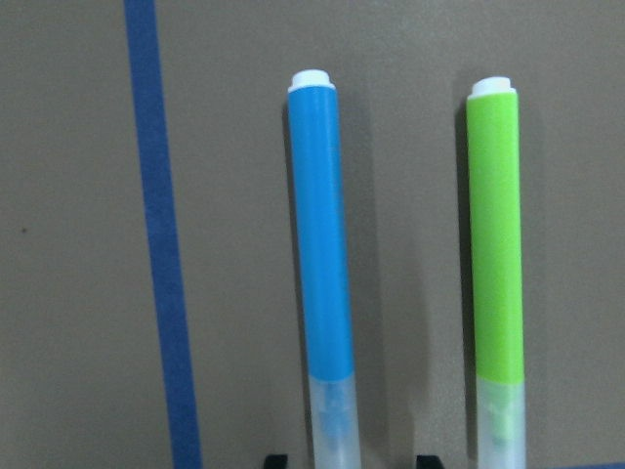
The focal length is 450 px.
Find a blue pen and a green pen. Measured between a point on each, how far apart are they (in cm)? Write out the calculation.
Blue pen: at (313, 107), depth ≈ 13.6 cm
Green pen: at (493, 100), depth ≈ 13.8 cm
Offset across the image ≈ 5.5 cm
Depth offset = 13.8 - 13.6 = 0.2 cm
Distance = sqrt(offset across the image^2 + depth offset^2) = sqrt(5.5^2 + 0.2^2) = 5.5 cm
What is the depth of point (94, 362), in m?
0.15
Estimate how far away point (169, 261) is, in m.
0.15
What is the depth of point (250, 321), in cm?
15.4
